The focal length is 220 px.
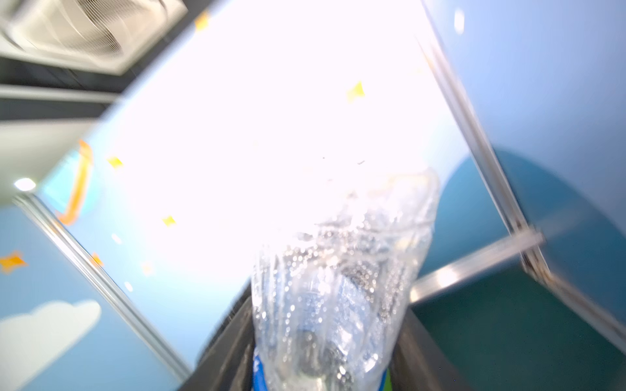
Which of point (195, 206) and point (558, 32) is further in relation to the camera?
point (195, 206)

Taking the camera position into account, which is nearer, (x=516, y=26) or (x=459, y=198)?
(x=516, y=26)

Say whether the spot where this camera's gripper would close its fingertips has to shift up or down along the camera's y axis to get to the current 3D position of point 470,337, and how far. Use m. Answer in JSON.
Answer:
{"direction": "down", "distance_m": 0.295}

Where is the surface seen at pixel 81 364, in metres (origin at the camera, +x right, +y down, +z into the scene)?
(-0.677, 0.502, 0.641)

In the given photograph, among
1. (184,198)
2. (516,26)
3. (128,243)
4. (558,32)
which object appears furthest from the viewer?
(128,243)

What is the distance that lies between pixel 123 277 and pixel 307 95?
33.13 inches

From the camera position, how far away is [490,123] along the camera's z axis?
47.7 cm

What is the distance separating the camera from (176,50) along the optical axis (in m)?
0.546

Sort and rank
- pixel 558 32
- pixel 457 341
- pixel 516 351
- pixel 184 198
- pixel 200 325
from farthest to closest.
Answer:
pixel 200 325, pixel 184 198, pixel 457 341, pixel 516 351, pixel 558 32

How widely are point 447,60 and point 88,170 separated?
1.014 m

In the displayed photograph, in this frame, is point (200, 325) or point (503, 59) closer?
point (503, 59)

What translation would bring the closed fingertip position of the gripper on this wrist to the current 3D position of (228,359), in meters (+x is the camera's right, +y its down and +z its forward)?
(-0.024, -0.001, -0.030)

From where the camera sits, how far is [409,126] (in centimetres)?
54.0

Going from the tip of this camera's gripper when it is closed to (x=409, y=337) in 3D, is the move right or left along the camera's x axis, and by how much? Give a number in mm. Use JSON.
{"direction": "right", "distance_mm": 30}

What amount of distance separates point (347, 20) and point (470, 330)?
2.425 ft

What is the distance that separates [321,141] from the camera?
0.572 m

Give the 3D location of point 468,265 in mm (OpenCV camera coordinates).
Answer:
(398, 207, 571)

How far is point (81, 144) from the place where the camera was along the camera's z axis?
64.0 centimetres

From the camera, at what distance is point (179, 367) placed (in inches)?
32.14

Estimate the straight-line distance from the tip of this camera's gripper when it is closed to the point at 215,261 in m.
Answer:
0.708

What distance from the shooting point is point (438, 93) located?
0.514 m

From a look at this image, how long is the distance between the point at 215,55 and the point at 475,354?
884 mm

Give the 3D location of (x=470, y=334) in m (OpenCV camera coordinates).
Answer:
(0.368, 0.342, 0.519)

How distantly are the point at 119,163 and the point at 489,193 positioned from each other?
1024 mm

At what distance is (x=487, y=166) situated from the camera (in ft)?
1.761

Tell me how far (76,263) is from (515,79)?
4.121 ft

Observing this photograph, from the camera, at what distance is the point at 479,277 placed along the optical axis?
61.5 centimetres
